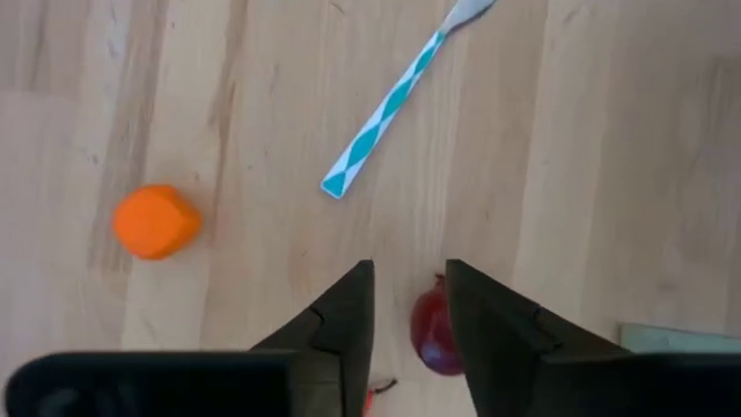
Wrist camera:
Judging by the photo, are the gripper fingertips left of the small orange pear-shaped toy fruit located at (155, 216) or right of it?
right

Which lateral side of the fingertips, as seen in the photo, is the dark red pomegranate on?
right

